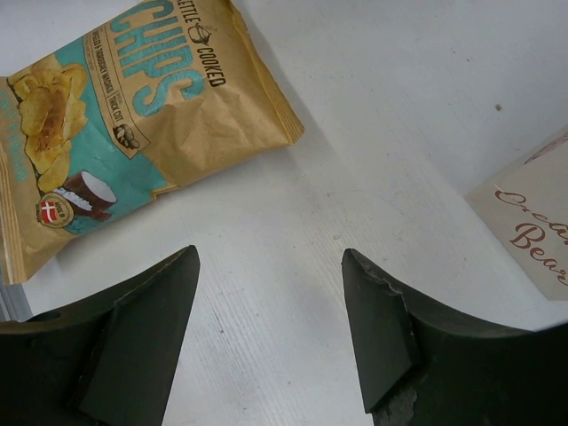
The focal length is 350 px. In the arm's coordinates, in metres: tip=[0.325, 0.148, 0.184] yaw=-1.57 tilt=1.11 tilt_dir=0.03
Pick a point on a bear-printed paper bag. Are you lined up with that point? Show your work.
Bear-printed paper bag: at (521, 203)
Going straight down, the gripper lands at: (287, 277)
Offset right in the picture ≈ 0.174 m
Offset up in the picture ≈ 0.050 m
Picture right, in the arm's axes = (cos(yaw), sin(yaw)) = (cos(-1.57), sin(-1.57)) = (0.001, -1.000)
Picture up, in the arm's axes = (-sin(yaw), cos(yaw)) = (1.000, 0.001)
Move = offset right * picture right + offset up * picture up = 0.174 * (0.001, -1.000) + 0.050 * (1.000, 0.001) = (0.050, -0.174) m
New position = tip + move = (0.325, 0.148) + (0.050, -0.174) = (0.375, -0.026) m
Distance to move = sqrt(0.050^2 + (-0.174)^2) = 0.181 m
Lined up (within 0.02 m)? 0.181 >= 0.02, so no
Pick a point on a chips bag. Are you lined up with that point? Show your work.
Chips bag: at (162, 98)
Going straight down, the gripper lands at: (287, 277)
Offset right in the picture ≈ -0.086 m
Offset up in the picture ≈ 0.121 m
Picture right, in the arm's axes = (cos(yaw), sin(yaw)) = (cos(-1.57), sin(-1.57)) = (0.001, -1.000)
Picture up, in the arm's axes = (-sin(yaw), cos(yaw)) = (1.000, 0.001)
Move = offset right * picture right + offset up * picture up = -0.086 * (0.001, -1.000) + 0.121 * (1.000, 0.001) = (0.121, 0.086) m
New position = tip + move = (0.325, 0.148) + (0.121, 0.086) = (0.446, 0.234) m
Distance to move = sqrt(0.121^2 + 0.086^2) = 0.148 m
Lined up (within 0.02 m)? 0.148 >= 0.02, so no
